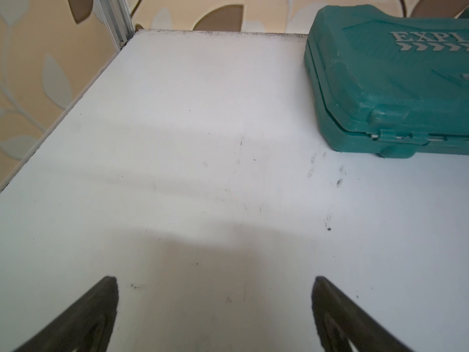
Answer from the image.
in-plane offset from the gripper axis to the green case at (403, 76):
right by 15.2 centimetres, up by 8.3 centimetres
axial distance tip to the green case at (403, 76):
11.2 centimetres
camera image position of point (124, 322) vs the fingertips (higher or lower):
lower
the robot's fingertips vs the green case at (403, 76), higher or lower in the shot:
lower
